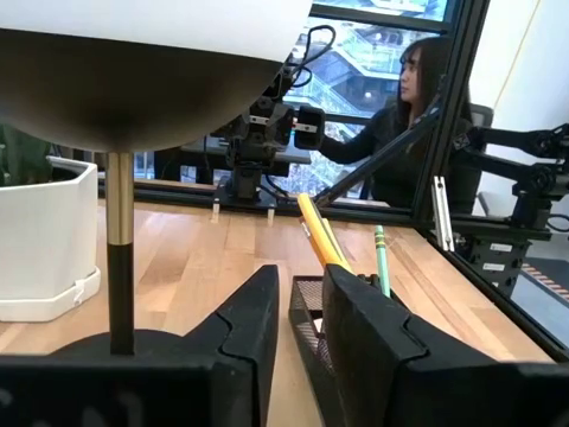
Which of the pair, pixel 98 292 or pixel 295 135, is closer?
pixel 98 292

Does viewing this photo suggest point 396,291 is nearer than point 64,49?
No

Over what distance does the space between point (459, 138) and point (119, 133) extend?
0.786 m

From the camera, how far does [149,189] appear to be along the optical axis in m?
0.804

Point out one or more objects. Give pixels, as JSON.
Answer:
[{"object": "person", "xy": [403, 107]}]

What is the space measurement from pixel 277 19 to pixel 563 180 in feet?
2.762

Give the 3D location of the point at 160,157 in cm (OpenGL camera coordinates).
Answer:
(-35.4, 16.0, -107.8)

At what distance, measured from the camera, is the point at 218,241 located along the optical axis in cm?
62.3

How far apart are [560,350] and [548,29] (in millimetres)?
3041

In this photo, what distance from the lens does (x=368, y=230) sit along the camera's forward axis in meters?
0.765

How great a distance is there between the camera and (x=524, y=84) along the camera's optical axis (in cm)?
280.7

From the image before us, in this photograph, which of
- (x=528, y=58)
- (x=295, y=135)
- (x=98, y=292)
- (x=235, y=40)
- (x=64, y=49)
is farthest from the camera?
(x=528, y=58)

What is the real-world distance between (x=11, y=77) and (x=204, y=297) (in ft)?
1.186

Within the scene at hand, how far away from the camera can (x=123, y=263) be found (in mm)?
202

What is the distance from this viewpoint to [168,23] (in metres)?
0.125

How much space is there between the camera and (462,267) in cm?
65.1

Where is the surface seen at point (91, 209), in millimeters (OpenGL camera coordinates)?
(-202, 4, -391)

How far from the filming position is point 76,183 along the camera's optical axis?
347mm
